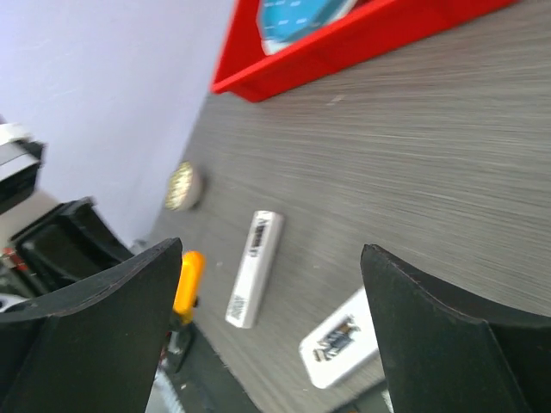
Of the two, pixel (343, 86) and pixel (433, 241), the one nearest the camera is pixel (433, 241).
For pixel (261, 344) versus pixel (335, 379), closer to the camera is pixel (335, 379).
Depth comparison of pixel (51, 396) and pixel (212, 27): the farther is pixel (212, 27).
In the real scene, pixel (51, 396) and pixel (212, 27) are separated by 84.9 cm, point to point.
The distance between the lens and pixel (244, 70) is 47.1 cm.
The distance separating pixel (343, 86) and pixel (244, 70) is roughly 14.2 cm.
